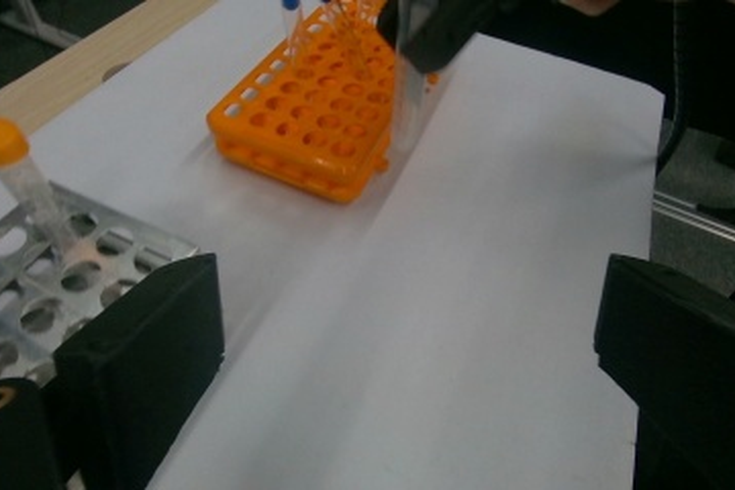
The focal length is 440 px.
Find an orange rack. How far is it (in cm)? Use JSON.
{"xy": [313, 113], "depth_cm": 34.0}
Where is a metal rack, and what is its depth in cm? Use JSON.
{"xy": [27, 297], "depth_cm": 20.6}
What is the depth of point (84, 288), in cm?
21.4
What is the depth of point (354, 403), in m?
0.266
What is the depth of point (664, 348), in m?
0.076
